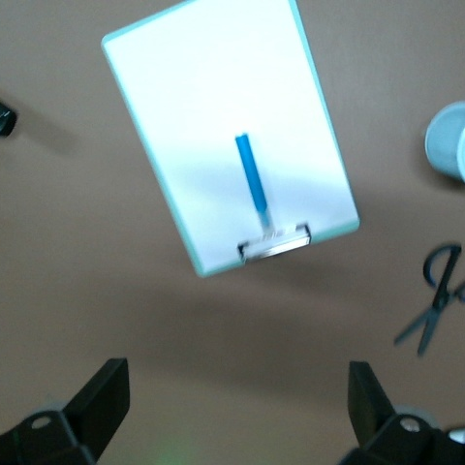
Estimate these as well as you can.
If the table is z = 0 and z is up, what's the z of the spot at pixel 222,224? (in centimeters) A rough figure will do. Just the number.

0

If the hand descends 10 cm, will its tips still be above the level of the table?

Yes

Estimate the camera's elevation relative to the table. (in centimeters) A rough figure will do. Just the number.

46

